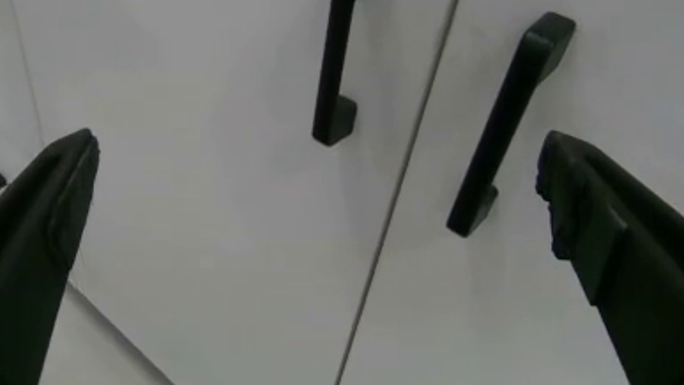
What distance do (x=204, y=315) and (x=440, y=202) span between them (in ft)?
1.003

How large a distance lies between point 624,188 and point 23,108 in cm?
60.0

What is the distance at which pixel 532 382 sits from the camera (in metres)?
0.300

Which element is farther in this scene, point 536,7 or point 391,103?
point 391,103

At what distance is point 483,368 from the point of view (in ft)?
1.041

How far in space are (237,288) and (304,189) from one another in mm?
145

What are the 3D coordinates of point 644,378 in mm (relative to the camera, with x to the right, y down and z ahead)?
(44, 28, 93)

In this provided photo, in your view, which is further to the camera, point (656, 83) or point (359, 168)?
point (359, 168)

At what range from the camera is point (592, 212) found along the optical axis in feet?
0.341

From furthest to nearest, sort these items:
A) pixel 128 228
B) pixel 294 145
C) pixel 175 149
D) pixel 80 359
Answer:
pixel 80 359 → pixel 128 228 → pixel 175 149 → pixel 294 145

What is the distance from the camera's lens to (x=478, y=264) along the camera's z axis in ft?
0.939

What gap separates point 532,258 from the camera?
0.869 feet

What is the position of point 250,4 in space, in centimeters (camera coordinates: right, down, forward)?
(-4.9, -9.8, 29.6)

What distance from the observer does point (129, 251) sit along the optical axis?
0.553 meters

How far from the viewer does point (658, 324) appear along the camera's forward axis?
8.8cm

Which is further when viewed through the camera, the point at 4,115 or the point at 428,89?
the point at 4,115

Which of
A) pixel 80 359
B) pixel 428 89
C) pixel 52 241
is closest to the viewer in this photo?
pixel 52 241

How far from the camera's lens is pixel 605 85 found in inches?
8.31

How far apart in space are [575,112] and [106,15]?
1.019 feet

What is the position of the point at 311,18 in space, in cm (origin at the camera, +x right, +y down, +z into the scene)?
(-1.5, -8.4, 27.6)

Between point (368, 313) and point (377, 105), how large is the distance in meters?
0.140

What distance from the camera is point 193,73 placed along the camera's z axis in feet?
1.158
